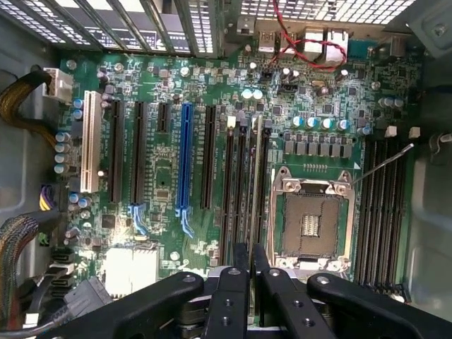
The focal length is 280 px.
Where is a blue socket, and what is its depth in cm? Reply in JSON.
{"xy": [186, 159], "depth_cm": 23.7}
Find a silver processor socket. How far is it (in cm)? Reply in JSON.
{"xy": [311, 222], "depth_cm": 24.9}
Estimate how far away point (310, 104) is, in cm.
24.5
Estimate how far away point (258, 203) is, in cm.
24.7
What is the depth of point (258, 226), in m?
0.25
